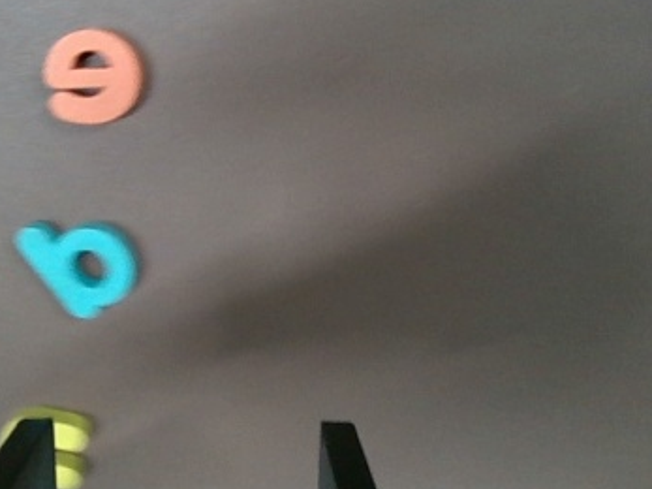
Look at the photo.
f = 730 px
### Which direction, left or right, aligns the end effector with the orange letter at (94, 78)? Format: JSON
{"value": "left"}

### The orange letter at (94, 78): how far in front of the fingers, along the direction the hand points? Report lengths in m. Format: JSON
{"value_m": 0.044}

